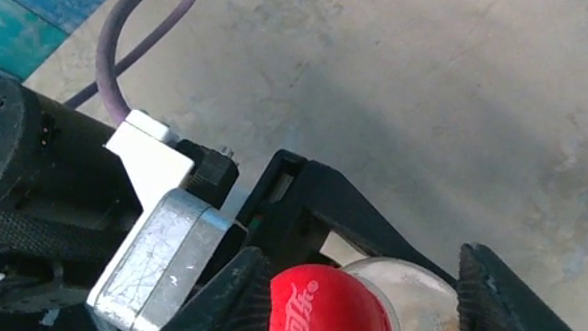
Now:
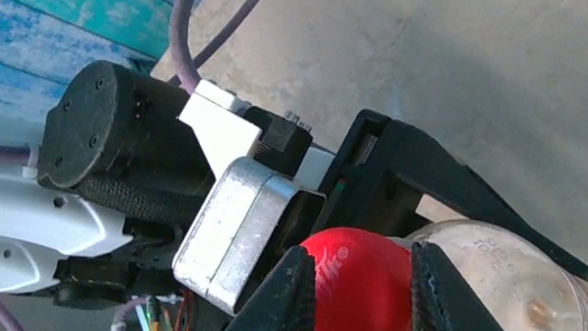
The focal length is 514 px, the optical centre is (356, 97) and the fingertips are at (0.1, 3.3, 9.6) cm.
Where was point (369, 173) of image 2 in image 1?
[285, 210]
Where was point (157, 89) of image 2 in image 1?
[66, 115]
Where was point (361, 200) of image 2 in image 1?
[276, 237]
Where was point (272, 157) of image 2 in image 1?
[204, 190]
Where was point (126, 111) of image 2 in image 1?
[31, 137]
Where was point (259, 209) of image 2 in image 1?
[194, 241]
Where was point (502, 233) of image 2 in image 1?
[418, 270]
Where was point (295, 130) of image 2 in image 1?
[230, 164]
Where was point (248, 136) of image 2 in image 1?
[181, 168]
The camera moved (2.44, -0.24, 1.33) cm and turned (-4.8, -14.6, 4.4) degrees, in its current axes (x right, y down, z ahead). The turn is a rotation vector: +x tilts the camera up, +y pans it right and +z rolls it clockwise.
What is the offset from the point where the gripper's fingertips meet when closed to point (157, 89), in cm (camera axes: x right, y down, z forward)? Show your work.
In image 1: (66, 115)
Lens distortion: small
Without the rotation = (66, 115) rotated by (4.8, 14.6, -4.4) degrees = (220, 87)
Shift in x = 220 − 157 = 63 px
Pixels from centre = 220 − 356 = -136 px
Depth = (focal length × move right − pixels from centre × move ahead) / shift = (514 × 2.44 − (-136) × 1.33) / 63 = (1254.16 − (-180.88)) / 63 = 1435.04 / 63 = 22.8 cm
Right of the camera = (x − centre x) × depth / focal length = (157 − 356) × 22.8 / 514 = -8.8 cm
Down from the camera = (y − centre y) × depth / focal length = (89 − 97) × 22.8 / 514 = -0.4 cm
Offset = (right, down, depth) − fingertips = (-8.8, -0.4, 22.8) − (0.1, 3.3, 9.6) = (-8.9, -3.7, 13.2) cm
Between the fingers? no
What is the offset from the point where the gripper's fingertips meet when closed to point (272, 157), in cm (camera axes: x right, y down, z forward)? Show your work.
In image 1: (204, 190)
Lens distortion: small
Without the rotation = (204, 190) rotated by (4.8, 14.6, -4.4) degrees = (346, 149)
Shift in x = 346 − 272 = 74 px
Pixels from centre = 346 − 356 = -10 px
Depth = (focal length × move right − pixels from centre × move ahead) / shift = (514 × 2.44 − (-10) × 1.33) / 74 = (1254.16 − (-13.3)) / 74 = 1267.46 / 74 = 17.1 cm
Right of the camera = (x − centre x) × depth / focal length = (272 − 356) × 17.1 / 514 = -2.8 cm
Down from the camera = (y − centre y) × depth / focal length = (157 − 97) × 17.1 / 514 = 2.0 cm
Offset = (right, down, depth) − fingertips = (-2.8, 2.0, 17.1) − (0.1, 3.3, 9.6) = (-2.9, -1.3, 7.5) cm
Between the fingers? no
